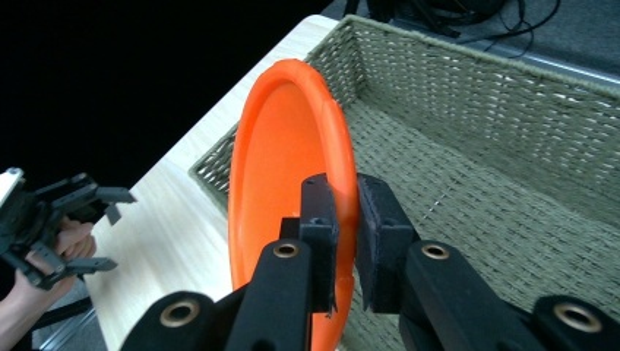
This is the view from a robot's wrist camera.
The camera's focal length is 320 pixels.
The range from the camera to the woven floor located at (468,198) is 13.1in.
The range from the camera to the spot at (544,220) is 11.7in.
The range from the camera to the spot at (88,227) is 15.9in.
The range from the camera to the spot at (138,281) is 17.9in.
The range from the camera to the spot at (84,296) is 54.6in.
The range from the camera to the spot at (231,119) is 21.5in.
